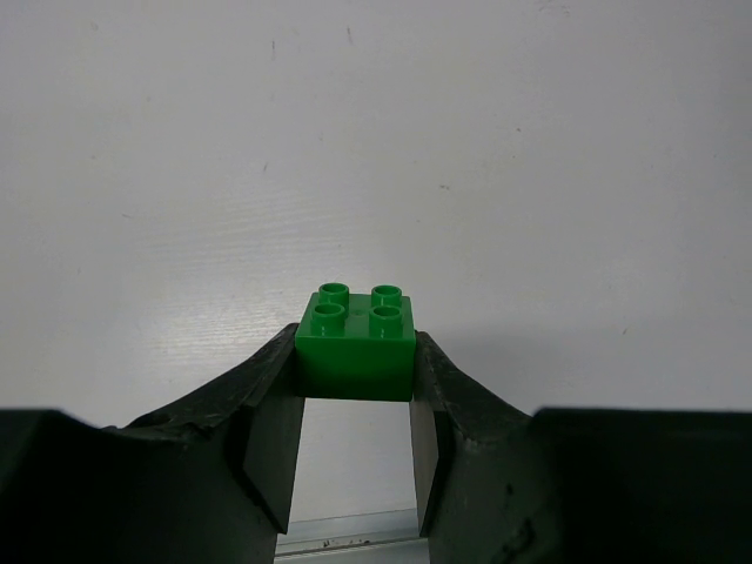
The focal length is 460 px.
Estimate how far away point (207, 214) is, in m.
0.364
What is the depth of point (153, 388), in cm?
34.8
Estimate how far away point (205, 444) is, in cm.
6.1
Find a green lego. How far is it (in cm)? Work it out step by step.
Location: (354, 337)
Endpoints: (295, 339), (415, 344)
Size in pixels = √((415 − 295)² + (344 − 339)²) = 120 px
True size ≈ 3.2 cm
Depth = focal length × true size / size in pixels = 460 × 3.2 / 120 = 12.3 cm
